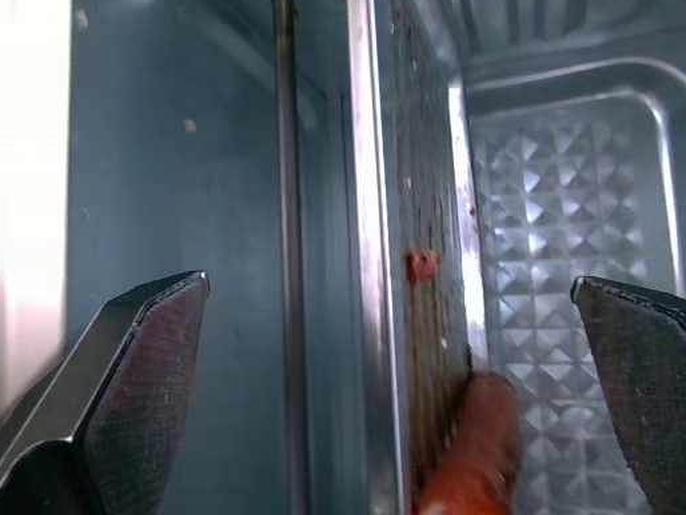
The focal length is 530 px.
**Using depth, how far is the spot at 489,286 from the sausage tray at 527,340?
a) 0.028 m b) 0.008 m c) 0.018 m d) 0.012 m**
a)

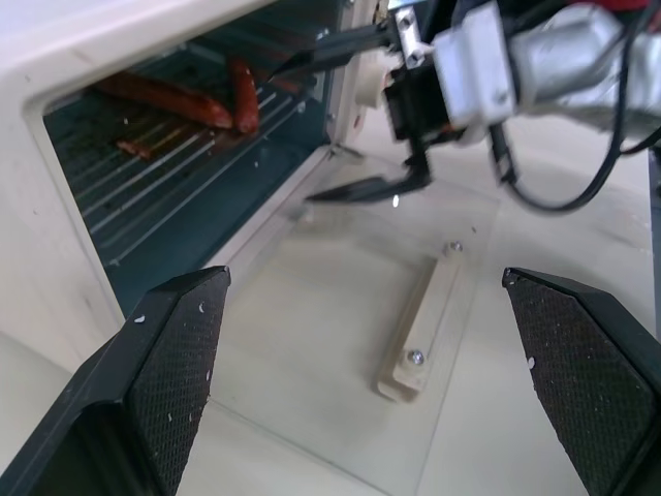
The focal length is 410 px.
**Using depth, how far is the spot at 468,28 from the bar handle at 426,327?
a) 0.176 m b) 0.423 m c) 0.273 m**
a)

